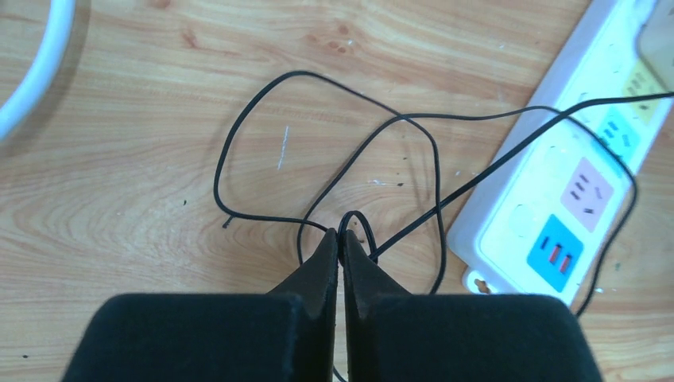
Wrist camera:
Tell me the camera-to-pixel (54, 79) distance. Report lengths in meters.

0.144 metres

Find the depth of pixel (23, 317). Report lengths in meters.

0.139 metres

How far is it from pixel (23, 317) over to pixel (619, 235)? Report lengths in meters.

0.357 metres

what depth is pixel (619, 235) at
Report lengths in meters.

0.254 metres

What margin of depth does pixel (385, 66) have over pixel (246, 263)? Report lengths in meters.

0.026 metres

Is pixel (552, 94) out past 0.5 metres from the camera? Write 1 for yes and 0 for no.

0

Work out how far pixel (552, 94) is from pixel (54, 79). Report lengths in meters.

0.257 metres

